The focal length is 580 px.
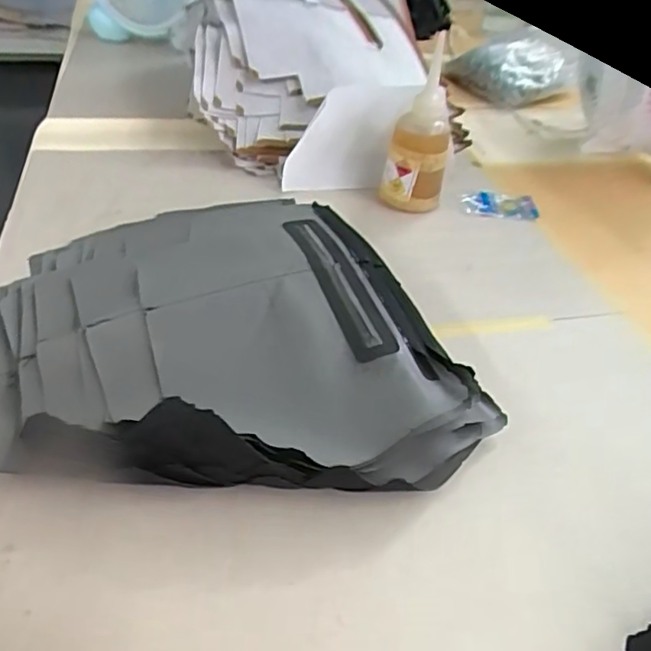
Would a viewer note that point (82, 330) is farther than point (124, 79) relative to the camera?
No

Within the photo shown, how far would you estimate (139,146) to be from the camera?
71.0 centimetres

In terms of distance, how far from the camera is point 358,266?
42.1 centimetres

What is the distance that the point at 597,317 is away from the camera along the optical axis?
20.09 inches

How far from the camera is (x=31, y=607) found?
0.278 metres

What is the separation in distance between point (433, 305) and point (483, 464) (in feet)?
0.548

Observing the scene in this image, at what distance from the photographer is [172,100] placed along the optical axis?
81.3 cm

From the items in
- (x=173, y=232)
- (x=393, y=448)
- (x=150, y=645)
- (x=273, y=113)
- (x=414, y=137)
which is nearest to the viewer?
(x=150, y=645)

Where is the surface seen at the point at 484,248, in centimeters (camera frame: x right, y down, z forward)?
(15.8, -7.6, 57.5)

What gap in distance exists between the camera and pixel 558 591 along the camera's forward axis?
0.312 meters

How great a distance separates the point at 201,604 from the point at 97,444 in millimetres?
101

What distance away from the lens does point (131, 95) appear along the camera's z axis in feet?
2.715

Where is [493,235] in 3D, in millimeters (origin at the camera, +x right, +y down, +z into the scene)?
(173, -92, 598)

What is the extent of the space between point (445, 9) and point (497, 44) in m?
0.501

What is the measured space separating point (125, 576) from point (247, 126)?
515mm

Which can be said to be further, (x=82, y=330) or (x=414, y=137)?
(x=414, y=137)

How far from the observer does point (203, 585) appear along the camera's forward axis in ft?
0.963

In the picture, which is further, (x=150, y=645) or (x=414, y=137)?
(x=414, y=137)

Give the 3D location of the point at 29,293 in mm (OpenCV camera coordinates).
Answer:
(-226, -25, 444)

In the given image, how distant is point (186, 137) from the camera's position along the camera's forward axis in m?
0.713

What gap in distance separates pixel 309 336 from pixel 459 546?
0.503 feet

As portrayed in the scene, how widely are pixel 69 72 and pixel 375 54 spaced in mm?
471

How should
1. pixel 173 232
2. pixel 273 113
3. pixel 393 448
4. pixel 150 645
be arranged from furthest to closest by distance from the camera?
1. pixel 273 113
2. pixel 173 232
3. pixel 393 448
4. pixel 150 645
